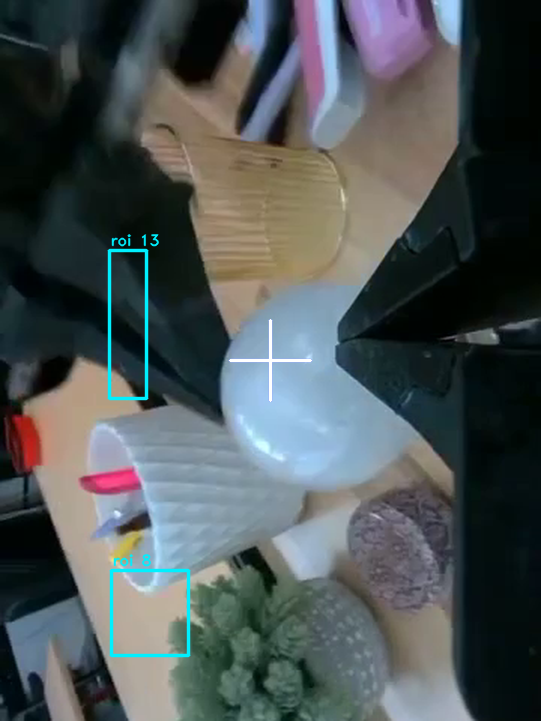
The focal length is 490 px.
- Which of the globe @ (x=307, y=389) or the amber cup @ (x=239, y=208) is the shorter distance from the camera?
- The globe.
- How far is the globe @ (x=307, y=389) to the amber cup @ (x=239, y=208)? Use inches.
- ~6.3 in.
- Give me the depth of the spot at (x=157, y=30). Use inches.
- ~5.4 in.
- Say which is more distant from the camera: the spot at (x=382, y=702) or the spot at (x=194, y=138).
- The spot at (x=382, y=702).
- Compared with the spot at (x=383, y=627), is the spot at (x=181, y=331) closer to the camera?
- Yes.
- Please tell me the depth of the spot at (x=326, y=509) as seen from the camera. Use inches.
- ~13.3 in.
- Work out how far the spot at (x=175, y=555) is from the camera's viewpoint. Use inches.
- ~11.3 in.
